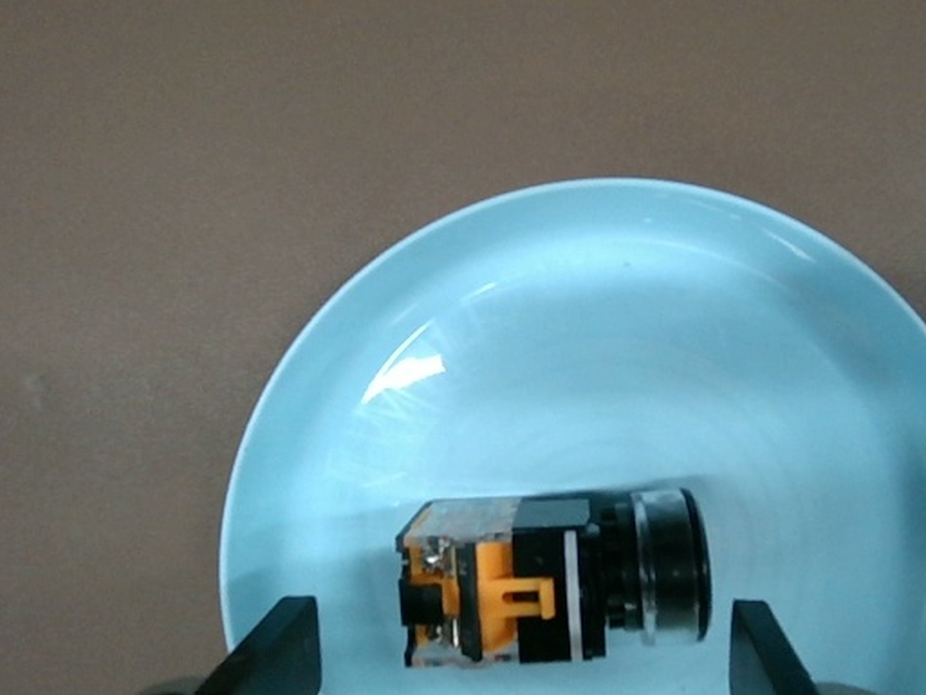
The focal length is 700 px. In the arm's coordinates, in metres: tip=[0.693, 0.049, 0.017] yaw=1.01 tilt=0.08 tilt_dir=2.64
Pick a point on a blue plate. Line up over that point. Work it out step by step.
Blue plate: at (852, 367)
Spot straight below the gripper: (525, 638)
Error right in the picture ≈ 0.080 m
Error up in the picture ≈ 0.062 m
Picture right, in the arm's axes = (cos(yaw), sin(yaw)) = (cos(1.01), sin(1.01)) = (0.532, 0.847)
Picture up, in the arm's axes = (-sin(yaw), cos(yaw)) = (-0.847, 0.532)
Move = error right · picture right + error up · picture up = 0.080 · (0.532, 0.847) + 0.062 · (-0.847, 0.532) = (-0.010, 0.101) m
New position = tip + move = (0.693, 0.049) + (-0.010, 0.101) = (0.683, 0.150) m
Length of the move = √((-0.010)² + 0.101²) = 0.101 m
Lined up before the move (within 0.02 m)? 0.101 ≥ 0.02, so no
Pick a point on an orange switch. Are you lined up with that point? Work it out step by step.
Orange switch: at (542, 587)
Spot straight below the gripper: (525, 638)
Error right in the picture ≈ 0.005 m
Error up in the picture ≈ 0.017 m
Picture right, in the arm's axes = (cos(yaw), sin(yaw)) = (cos(1.01), sin(1.01)) = (0.532, 0.847)
Picture up, in the arm's axes = (-sin(yaw), cos(yaw)) = (-0.847, 0.532)
Move = error right · picture right + error up · picture up = 0.005 · (0.532, 0.847) + 0.017 · (-0.847, 0.532) = (-0.012, 0.013) m
New position = tip + move = (0.693, 0.049) + (-0.012, 0.013) = (0.681, 0.062) m
Length of the move = √((-0.012)² + 0.013²) = 0.018 m
Lined up (within 0.02 m)? 0.018 < 0.02, so yes
